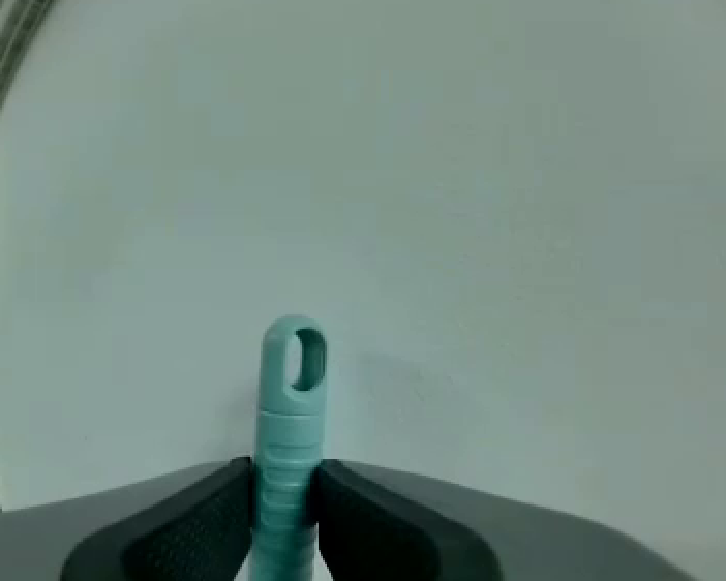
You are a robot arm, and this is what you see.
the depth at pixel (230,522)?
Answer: roughly 7.8 cm
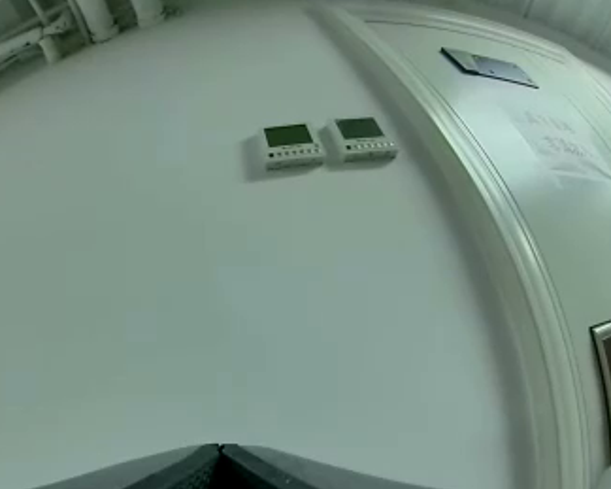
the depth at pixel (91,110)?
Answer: roughly 50.9 cm
